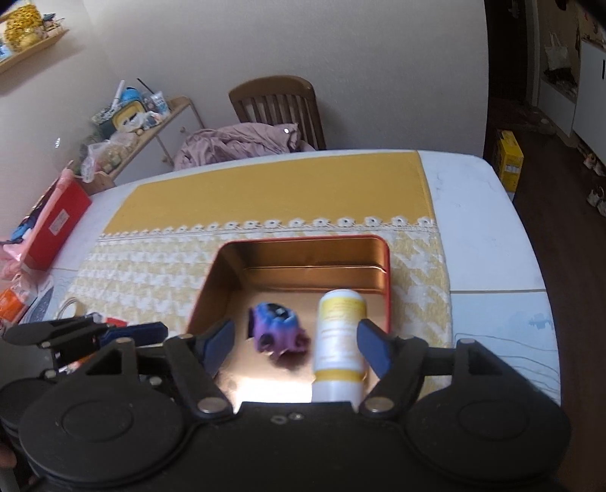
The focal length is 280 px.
The camera's distance to the surface at x=303, y=43 comes out to 83 cm.
In terms of distance to the camera, between the surface at x=156, y=436 and the surface at x=328, y=124 the larger belongs to the surface at x=328, y=124.
Between the surface at x=347, y=285 and the surface at x=156, y=436, the distance is 28 cm.
